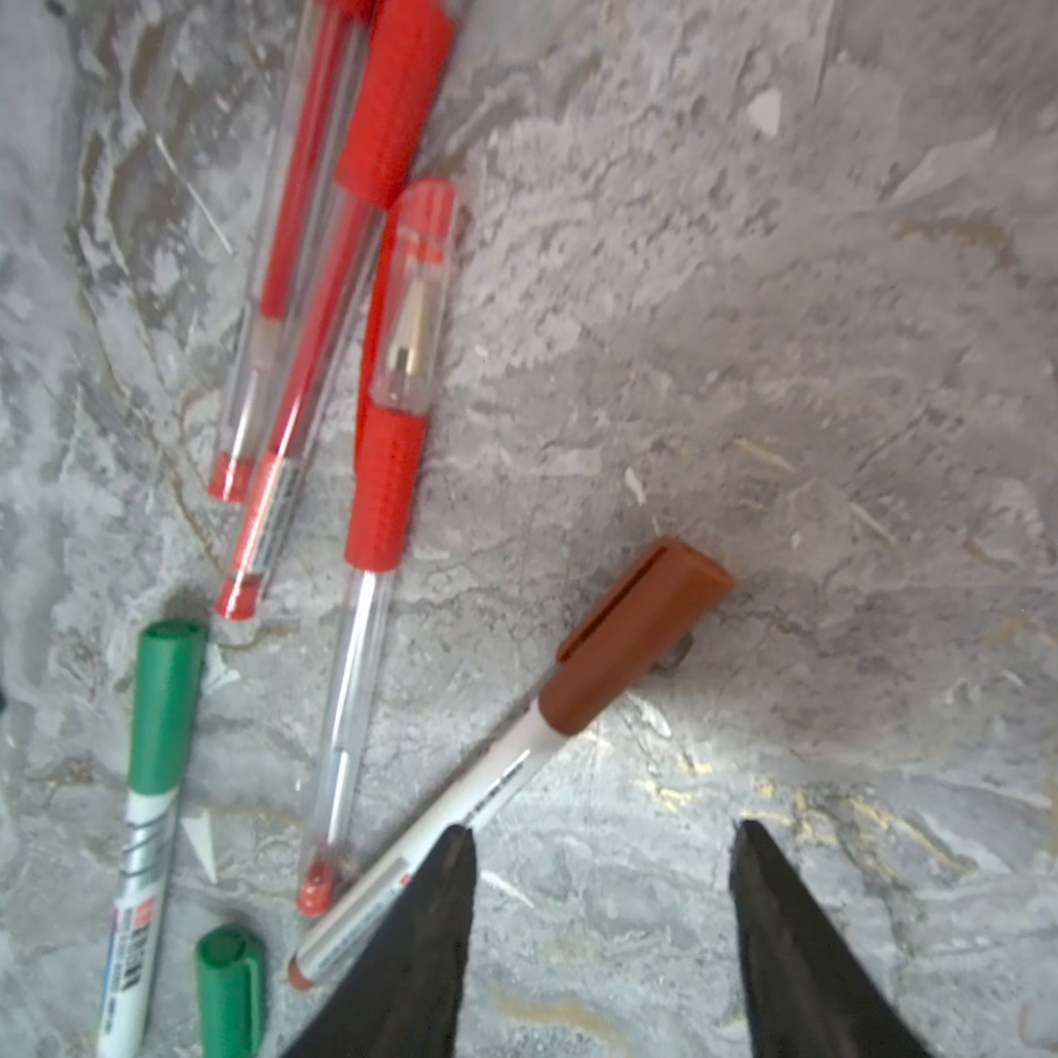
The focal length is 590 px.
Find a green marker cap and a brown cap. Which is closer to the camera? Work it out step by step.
Green marker cap: at (175, 641), depth ≈ 12.8 cm
Brown cap: at (674, 585), depth ≈ 10.0 cm
Compare the depths: 10.0 < 12.8
Answer: brown cap
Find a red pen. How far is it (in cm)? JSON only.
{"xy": [409, 49], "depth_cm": 9.2}
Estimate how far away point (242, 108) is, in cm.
10.9
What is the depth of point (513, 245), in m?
0.103
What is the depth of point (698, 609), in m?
0.102
